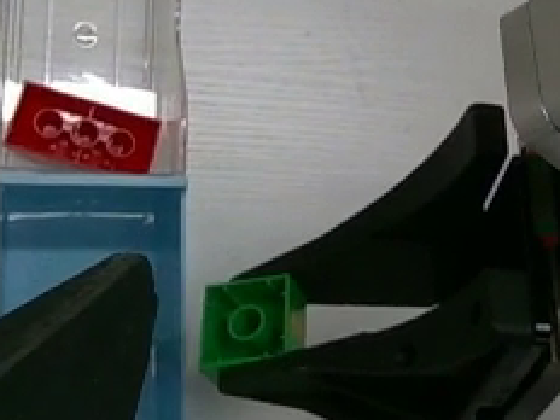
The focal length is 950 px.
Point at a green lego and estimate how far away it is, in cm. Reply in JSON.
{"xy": [254, 319], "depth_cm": 32.9}
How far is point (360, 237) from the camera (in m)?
0.315
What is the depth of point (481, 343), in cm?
25.6
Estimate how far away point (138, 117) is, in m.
0.442
